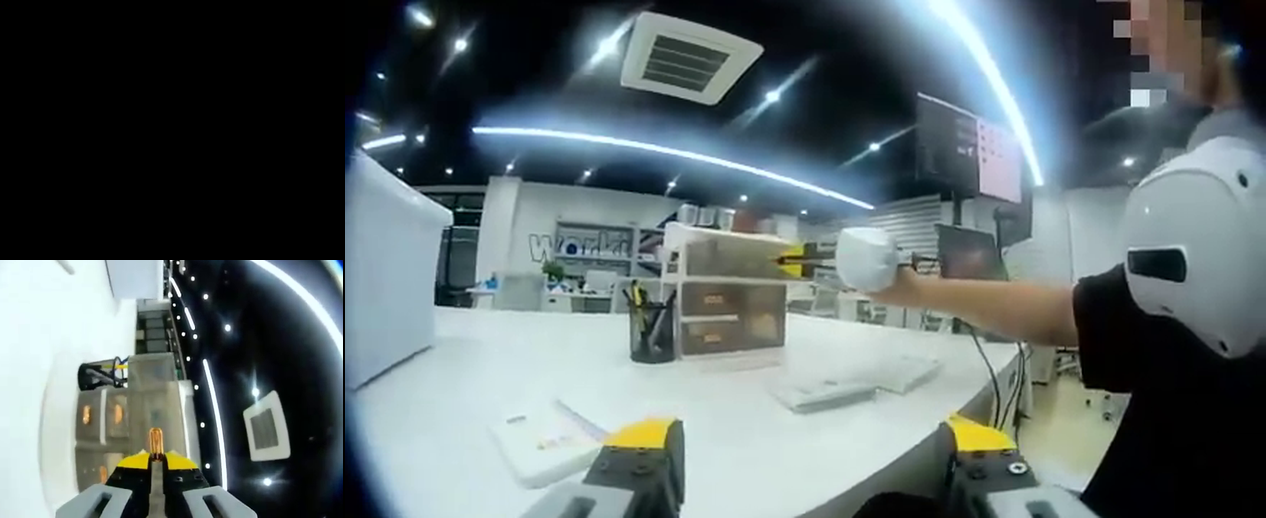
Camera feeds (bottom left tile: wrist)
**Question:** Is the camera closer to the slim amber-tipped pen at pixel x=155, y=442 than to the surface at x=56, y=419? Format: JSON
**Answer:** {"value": true}

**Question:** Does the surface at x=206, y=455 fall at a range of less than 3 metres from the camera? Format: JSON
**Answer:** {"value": false}

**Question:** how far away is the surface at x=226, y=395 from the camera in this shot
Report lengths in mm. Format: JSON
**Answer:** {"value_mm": 3330}

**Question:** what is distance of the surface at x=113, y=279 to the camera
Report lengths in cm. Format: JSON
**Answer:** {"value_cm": 42.8}

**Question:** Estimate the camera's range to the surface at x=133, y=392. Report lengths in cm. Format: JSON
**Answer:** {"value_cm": 16.5}

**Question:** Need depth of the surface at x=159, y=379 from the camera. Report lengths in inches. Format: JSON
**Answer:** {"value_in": 6.7}

